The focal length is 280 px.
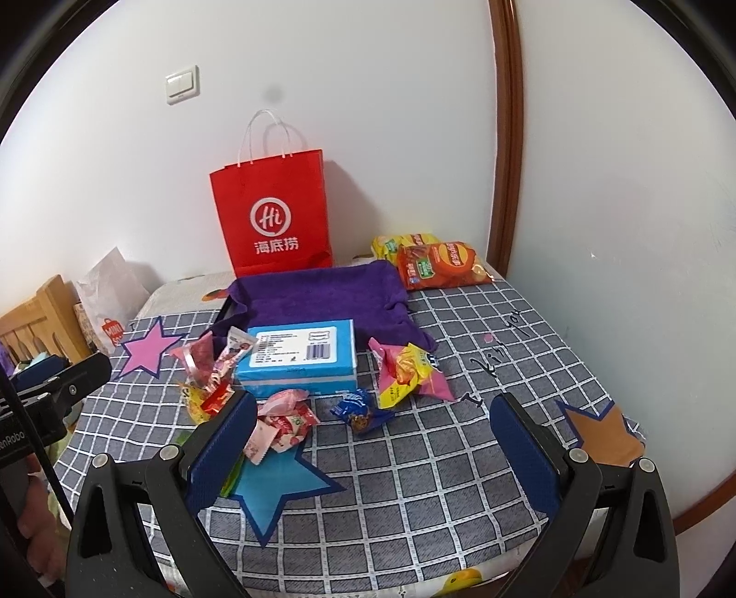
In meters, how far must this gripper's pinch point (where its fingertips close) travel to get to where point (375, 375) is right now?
0.27

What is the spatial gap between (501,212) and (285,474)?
2.549 feet

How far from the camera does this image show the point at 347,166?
1.975ft

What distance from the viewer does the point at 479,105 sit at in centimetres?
54.5

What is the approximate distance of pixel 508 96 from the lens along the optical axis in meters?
0.50

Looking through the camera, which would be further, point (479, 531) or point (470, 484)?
point (470, 484)

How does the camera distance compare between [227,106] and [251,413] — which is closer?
[251,413]

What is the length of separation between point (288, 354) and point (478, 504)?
11.31 inches

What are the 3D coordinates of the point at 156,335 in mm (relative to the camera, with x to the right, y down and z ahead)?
(-454, 46, 463)

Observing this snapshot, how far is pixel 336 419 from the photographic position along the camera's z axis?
1.098ft

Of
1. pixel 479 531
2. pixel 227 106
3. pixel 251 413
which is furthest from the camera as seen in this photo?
pixel 227 106

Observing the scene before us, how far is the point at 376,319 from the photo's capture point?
1.597 ft

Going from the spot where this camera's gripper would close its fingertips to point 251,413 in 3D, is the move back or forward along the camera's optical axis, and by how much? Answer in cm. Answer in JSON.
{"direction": "back", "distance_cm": 2.9}

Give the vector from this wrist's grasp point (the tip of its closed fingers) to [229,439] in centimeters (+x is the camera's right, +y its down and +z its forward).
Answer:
(-5.0, 0.7, -4.8)

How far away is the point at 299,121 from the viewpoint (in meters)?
0.52

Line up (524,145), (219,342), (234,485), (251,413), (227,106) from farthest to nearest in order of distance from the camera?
(524,145)
(227,106)
(219,342)
(234,485)
(251,413)

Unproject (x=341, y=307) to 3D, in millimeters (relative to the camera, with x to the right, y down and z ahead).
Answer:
(-59, -11, 521)

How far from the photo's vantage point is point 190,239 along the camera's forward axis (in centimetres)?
61.4

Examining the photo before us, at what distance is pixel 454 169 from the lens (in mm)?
646

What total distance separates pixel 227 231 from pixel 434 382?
497mm

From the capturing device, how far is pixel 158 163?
1.563 ft

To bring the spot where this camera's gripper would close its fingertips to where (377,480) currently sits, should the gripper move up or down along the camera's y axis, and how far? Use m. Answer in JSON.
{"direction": "down", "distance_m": 0.140}

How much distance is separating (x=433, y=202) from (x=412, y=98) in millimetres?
280

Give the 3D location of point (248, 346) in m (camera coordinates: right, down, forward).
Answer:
(-0.160, 0.043, 0.337)

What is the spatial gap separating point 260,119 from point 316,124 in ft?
0.43

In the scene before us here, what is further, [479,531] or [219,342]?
[219,342]

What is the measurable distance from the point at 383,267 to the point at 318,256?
0.14 meters
